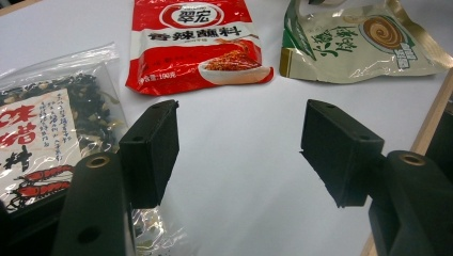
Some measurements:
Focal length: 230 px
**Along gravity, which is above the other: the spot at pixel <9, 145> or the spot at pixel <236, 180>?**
the spot at pixel <9, 145>

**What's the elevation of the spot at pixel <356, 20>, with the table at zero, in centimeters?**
1.5 cm

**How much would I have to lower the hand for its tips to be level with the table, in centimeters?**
8.6 cm

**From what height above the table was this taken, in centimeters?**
17.0 cm

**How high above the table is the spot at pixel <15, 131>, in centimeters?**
2.1 cm

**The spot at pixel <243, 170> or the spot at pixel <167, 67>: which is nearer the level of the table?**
the spot at pixel <243, 170>

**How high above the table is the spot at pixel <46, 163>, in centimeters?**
2.2 cm

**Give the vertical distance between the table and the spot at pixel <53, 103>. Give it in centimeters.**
1.7 cm

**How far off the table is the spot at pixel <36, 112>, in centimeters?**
1.9 cm

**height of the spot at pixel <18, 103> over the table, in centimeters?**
1.7 cm

